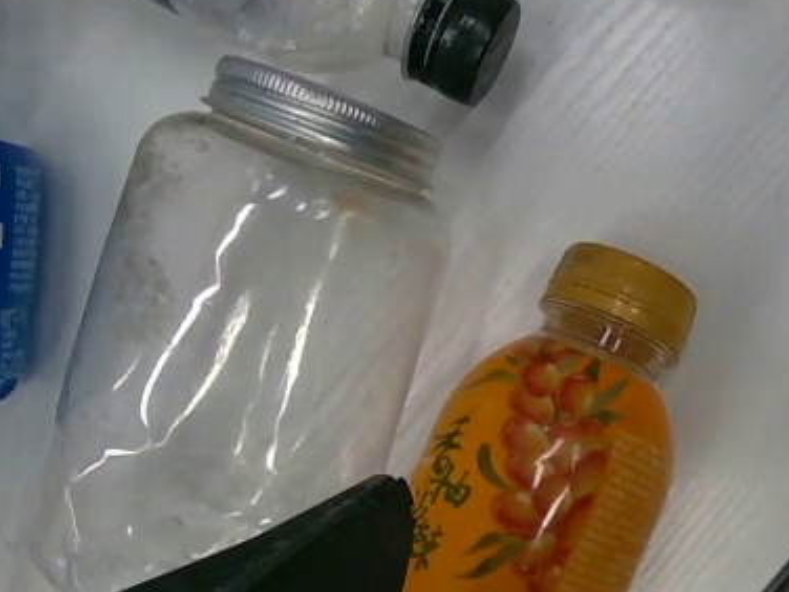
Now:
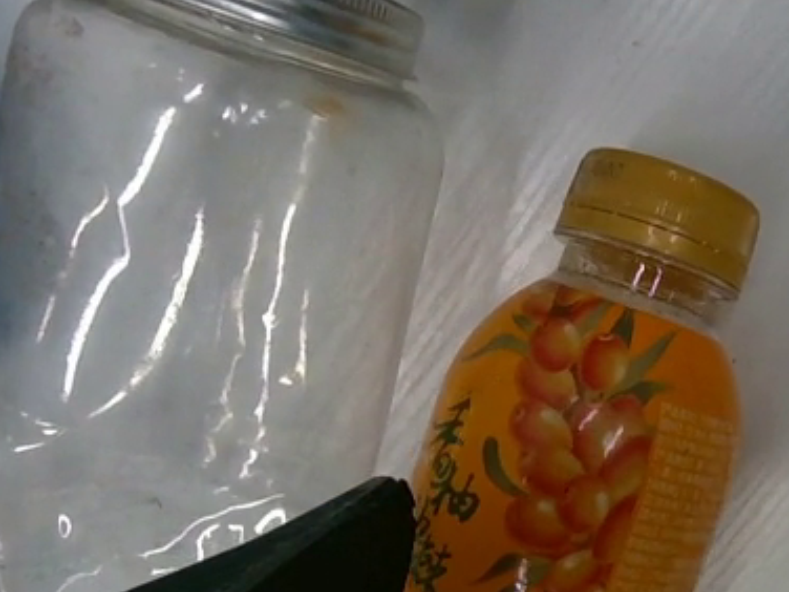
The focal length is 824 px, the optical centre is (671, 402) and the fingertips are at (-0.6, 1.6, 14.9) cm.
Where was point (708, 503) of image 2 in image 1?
[646, 513]
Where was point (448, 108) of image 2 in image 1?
[450, 210]
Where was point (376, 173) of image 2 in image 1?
[398, 257]
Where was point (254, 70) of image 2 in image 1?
[315, 178]
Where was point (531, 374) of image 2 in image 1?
[520, 398]
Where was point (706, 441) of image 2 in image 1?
[647, 463]
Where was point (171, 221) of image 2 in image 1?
[238, 289]
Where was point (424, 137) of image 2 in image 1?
[434, 232]
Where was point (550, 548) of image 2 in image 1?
[524, 530]
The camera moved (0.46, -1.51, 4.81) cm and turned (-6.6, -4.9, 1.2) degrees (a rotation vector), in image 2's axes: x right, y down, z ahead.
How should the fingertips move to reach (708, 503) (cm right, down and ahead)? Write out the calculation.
Match in image 1: (646, 513)
Lens distortion: small
Without the rotation = (646, 513) rotated by (6.6, 4.9, -1.2) degrees = (718, 417)
Parallax in y = 417 - 503 = -86 px
Pixels from centre = 417 - 402 = 15 px
Depth = (focal length * move down - pixels from centre * move ahead) / parallax = (824 * (-1.51) - 15 * 4.81) / (-86) = (-1244.24 - 72.15) / (-86) = -1316.39 / (-86) = 15.3 cm
Right of the camera = (x - centre x) * depth / focal length = (708 - 671) * 15.3 / 824 = 0.7 cm
Down from the camera = (y - centre y) * depth / focal length = (503 - 402) * 15.3 / 824 = 1.9 cm
Offset = (right, down, depth) - fingertips = (0.7, 1.9, 15.3) - (-0.6, 1.6, 14.9) = (1.3, 0.3, 0.4) cm
Between the fingers? yes
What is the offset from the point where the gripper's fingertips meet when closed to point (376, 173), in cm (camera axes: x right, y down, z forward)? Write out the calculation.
Match in image 1: (398, 257)
Lens distortion: small
Without the rotation = (398, 257) rotated by (6.6, 4.9, -1.2) degrees = (464, 167)
Parallax in x = 464 - 376 = 88 px
Pixels from centre = 464 - 671 = -207 px
Depth = (focal length * move right - pixels from centre * move ahead) / parallax = (824 * 0.46 - (-207) * 4.81) / 88 = (379.04 - (-995.67)) / 88 = 1374.71 / 88 = 15.6 cm
Right of the camera = (x - centre x) * depth / focal length = (376 - 671) * 15.6 / 824 = -5.6 cm
Down from the camera = (y - centre y) * depth / focal length = (173 - 402) * 15.6 / 824 = -4.3 cm
Offset = (right, down, depth) - fingertips = (-5.6, -4.3, 15.6) - (-0.6, 1.6, 14.9) = (-5.0, -5.9, 0.7) cm
Between the fingers? no
